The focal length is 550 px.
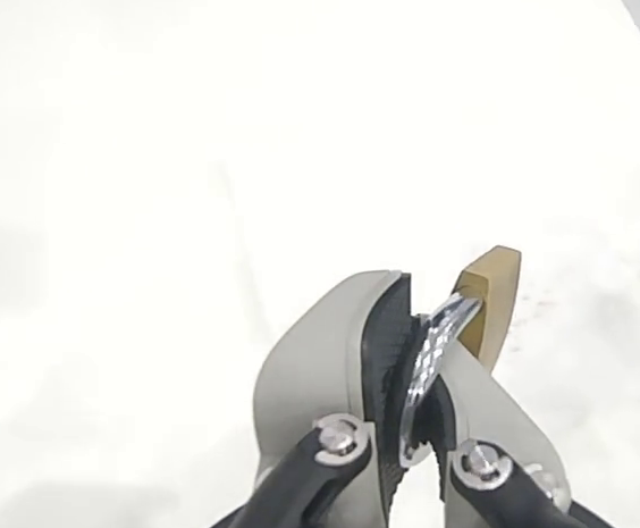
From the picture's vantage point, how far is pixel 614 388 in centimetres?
36.6

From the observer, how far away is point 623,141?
47.6 cm

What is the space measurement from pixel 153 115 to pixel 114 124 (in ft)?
0.067

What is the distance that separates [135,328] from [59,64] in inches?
5.31

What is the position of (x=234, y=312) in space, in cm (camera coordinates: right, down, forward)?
(-4.2, 2.5, 28.0)

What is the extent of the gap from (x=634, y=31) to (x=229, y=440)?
592 mm

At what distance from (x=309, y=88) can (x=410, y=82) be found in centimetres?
8.0

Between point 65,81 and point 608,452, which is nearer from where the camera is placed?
point 65,81

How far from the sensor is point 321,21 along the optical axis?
14.68 inches

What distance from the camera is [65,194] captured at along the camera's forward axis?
270 mm

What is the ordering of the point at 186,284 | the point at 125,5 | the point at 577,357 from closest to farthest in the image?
the point at 186,284
the point at 125,5
the point at 577,357

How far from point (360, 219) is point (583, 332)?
0.619 feet

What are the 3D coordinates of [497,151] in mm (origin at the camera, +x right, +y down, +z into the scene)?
(132, -85, 399)

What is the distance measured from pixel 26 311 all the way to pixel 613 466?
14.14 inches

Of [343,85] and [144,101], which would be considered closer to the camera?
[144,101]

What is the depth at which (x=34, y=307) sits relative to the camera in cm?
24.9

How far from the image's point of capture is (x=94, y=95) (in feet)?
0.962

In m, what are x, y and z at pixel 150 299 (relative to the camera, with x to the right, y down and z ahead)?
(-0.077, 0.017, 0.267)

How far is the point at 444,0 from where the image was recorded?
43.5 cm

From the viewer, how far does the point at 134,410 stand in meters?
0.248

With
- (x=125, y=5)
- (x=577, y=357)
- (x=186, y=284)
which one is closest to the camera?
(x=186, y=284)

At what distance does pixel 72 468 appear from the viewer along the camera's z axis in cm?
23.1

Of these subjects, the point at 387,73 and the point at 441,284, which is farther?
the point at 387,73
